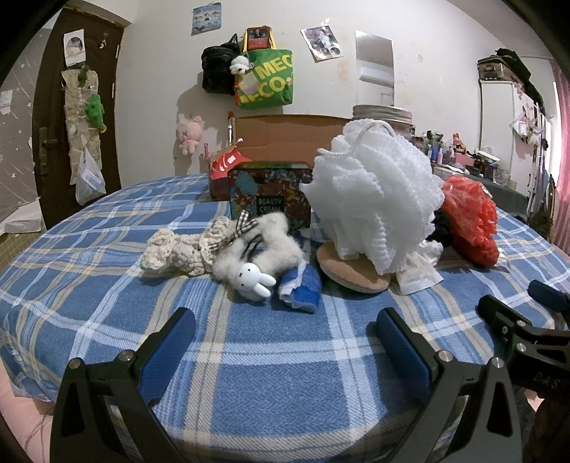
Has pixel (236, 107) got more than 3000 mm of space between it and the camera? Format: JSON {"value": false}
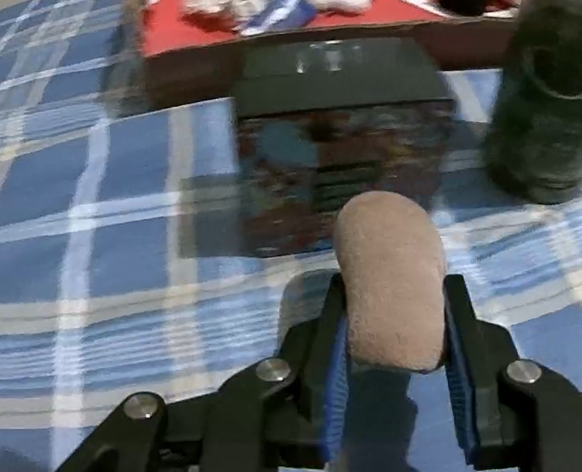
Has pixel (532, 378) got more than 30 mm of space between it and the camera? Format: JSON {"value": true}
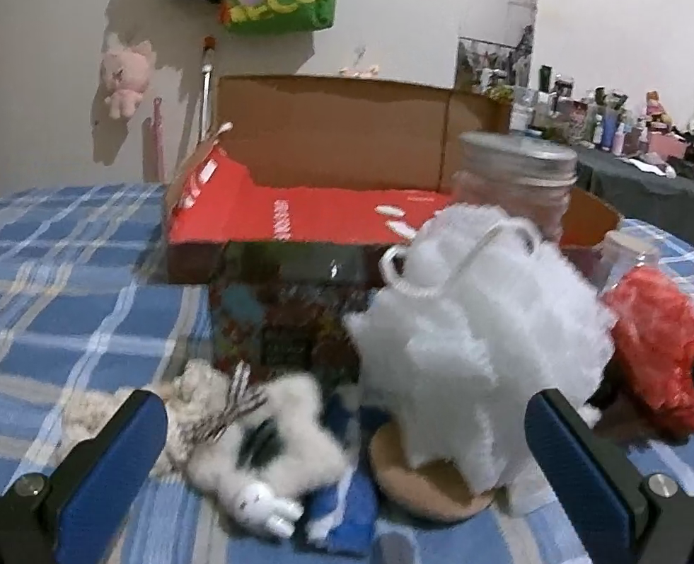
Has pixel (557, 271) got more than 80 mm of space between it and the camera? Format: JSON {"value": true}
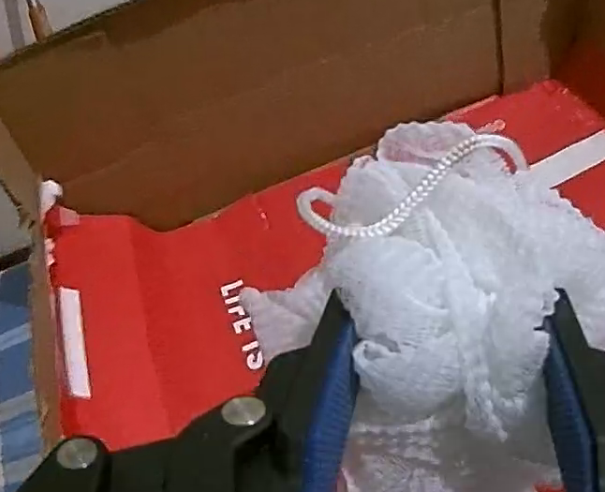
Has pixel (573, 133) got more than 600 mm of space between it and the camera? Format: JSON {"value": false}
